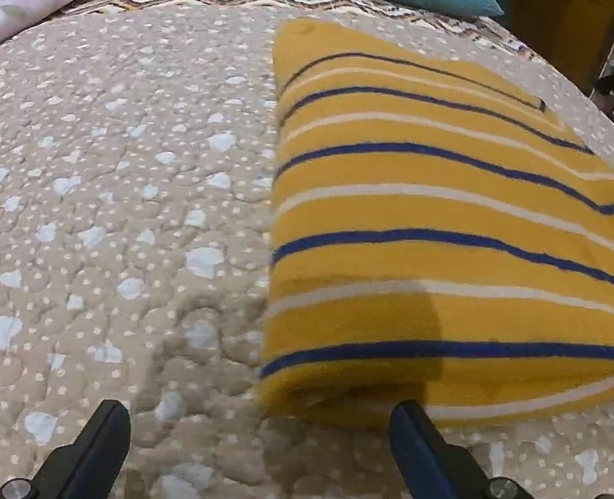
What's the z-distance of the surface at (371, 486) from the camera?
=> Roughly 120 millimeters
What's the z-distance of the folded striped garment at (452, 243) from the camera?
=> Roughly 142 millimeters
What's the z-distance of the surface at (156, 217) from the camera?
=> Roughly 190 millimeters
What's the z-distance of the surface at (423, 253) from the camera?
=> Roughly 138 millimeters
What's the z-distance of the surface at (215, 498) from the camera?
=> Roughly 111 millimeters
What's the z-distance of the surface at (372, 133) from the camera?
=> Roughly 168 millimeters
Report the depth value at the surface at (146, 15).
=> Roughly 425 millimeters
From the camera's point of view, is the surface at (278, 210) more than 400 millimeters away?
=> No
